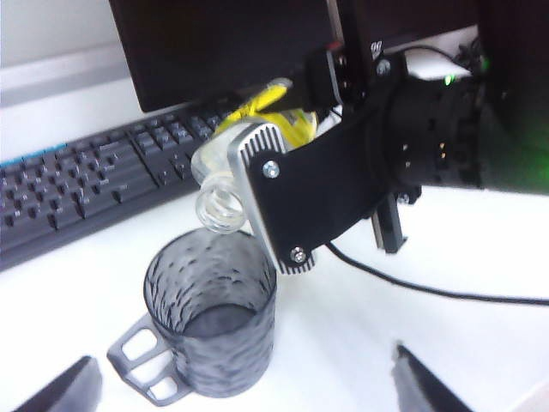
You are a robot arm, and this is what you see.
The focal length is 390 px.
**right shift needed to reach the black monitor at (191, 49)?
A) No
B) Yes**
A) No

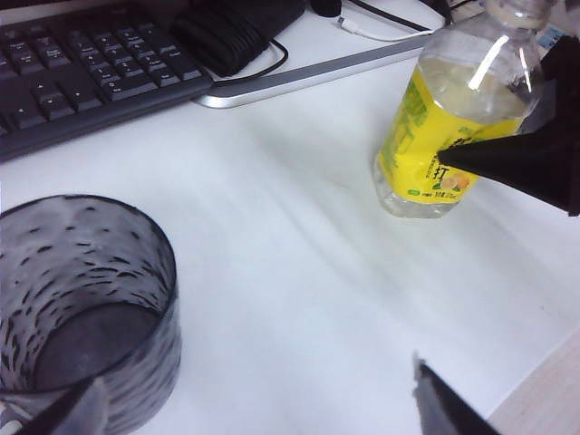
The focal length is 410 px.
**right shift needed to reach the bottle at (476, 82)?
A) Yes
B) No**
A) Yes

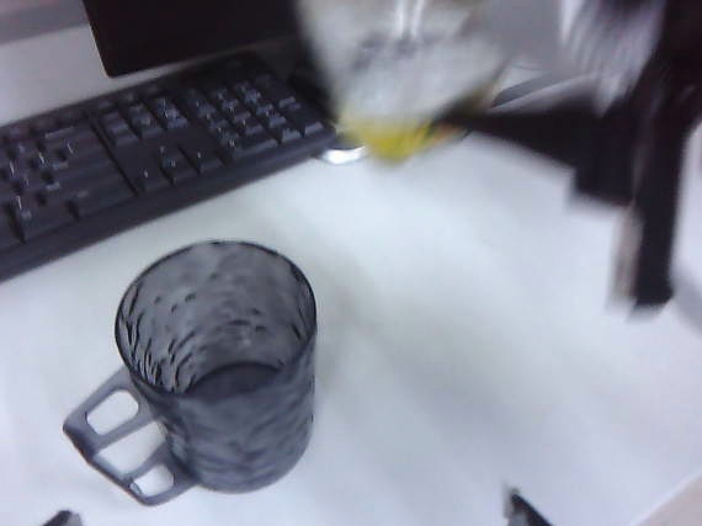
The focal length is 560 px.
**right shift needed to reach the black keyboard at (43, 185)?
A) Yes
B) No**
B) No

